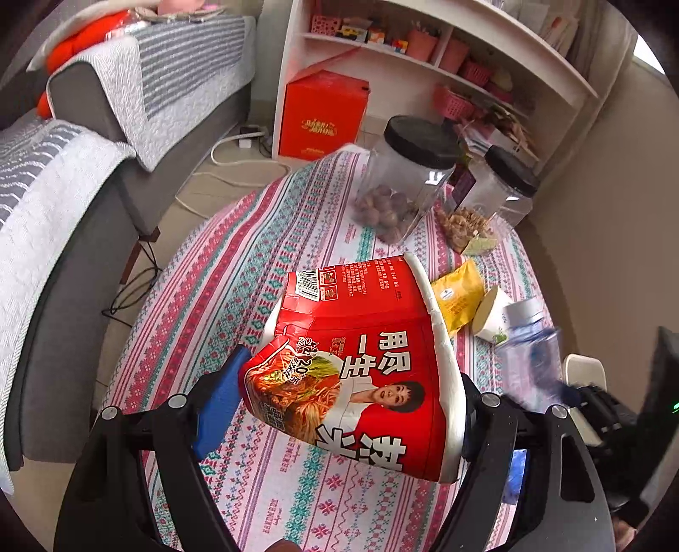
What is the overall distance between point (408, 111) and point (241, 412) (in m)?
1.26

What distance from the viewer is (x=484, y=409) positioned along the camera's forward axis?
0.07 m

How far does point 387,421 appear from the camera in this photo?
0.07 metres

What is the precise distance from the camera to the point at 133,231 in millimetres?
477

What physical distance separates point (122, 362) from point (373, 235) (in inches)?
14.26

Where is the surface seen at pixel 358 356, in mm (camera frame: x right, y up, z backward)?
(10, -31, -104)

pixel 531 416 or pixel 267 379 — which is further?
pixel 267 379

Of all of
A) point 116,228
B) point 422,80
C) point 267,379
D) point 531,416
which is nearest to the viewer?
point 531,416

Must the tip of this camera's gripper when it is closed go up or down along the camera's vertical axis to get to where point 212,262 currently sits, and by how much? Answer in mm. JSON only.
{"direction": "up", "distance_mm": 57}

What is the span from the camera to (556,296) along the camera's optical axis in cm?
71.4

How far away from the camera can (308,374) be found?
0.10 m

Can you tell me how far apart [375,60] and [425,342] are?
117.0cm

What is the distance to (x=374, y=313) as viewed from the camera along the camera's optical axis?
0.12 metres

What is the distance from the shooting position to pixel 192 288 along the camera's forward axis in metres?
0.27

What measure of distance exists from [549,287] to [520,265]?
23.20 inches

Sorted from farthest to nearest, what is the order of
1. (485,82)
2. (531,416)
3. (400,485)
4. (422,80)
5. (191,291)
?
(422,80) → (485,82) → (191,291) → (400,485) → (531,416)

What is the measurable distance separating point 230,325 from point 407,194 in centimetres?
25.0

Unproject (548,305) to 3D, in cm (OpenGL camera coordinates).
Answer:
(81.7, -9.4, -74.2)

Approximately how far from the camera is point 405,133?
0.809 ft

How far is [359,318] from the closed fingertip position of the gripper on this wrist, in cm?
2.2

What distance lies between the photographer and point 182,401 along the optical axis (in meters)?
0.07

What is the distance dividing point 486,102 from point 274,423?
3.710 ft

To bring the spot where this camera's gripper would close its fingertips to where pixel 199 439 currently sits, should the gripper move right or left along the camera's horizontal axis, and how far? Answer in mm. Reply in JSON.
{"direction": "left", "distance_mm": 42}

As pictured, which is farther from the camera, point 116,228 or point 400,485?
point 116,228

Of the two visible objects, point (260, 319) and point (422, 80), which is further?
point (422, 80)

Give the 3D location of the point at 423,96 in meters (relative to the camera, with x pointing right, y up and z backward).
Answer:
(0.397, 0.823, -0.898)

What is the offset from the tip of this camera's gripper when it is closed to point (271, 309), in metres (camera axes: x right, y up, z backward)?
(-0.068, 0.004, -0.144)
